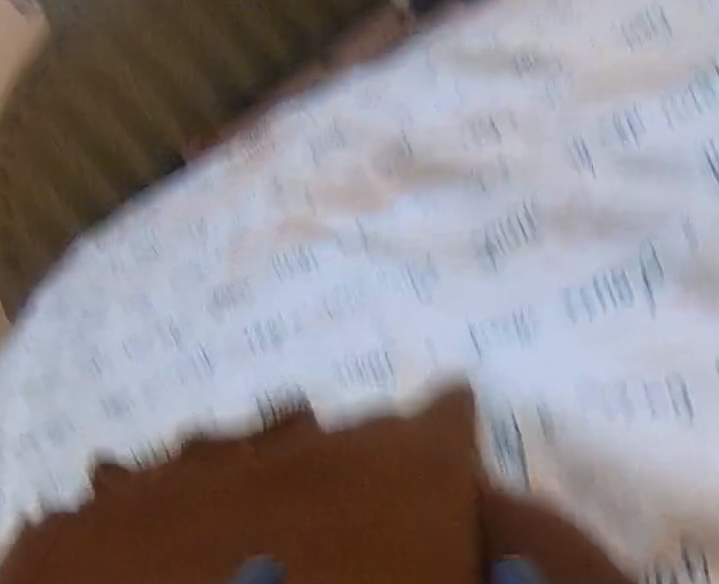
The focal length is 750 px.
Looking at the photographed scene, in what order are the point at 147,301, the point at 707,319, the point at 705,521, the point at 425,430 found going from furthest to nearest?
the point at 147,301
the point at 425,430
the point at 707,319
the point at 705,521

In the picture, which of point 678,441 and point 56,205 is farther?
point 56,205

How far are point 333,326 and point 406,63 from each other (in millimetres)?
298

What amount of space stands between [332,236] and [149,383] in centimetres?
16.1

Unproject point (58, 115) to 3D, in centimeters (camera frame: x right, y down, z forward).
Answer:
(-50.7, -31.1, 118.2)

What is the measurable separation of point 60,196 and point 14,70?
0.247 meters

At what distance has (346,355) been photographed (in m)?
0.359

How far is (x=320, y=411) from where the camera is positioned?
1.077 feet

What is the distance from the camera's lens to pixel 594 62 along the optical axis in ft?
1.355

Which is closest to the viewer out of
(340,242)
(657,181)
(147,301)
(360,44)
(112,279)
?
(657,181)

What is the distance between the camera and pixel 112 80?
119.9 centimetres

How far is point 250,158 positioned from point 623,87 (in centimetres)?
38.0

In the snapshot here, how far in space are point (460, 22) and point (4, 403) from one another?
0.543 m

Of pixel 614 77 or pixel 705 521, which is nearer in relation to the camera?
pixel 705 521

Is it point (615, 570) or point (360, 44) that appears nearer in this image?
point (615, 570)

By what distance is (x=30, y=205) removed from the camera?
47.03 inches

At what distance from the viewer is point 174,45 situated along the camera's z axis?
1.222 metres

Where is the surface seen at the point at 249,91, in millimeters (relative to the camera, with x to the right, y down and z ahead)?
(-193, -356, 1285)

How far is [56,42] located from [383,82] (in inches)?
32.14

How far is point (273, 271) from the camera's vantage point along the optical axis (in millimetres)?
493

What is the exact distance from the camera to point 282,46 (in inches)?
50.75

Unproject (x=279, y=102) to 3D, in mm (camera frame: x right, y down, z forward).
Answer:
(-129, -309, 1189)

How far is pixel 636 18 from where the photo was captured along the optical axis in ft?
1.377
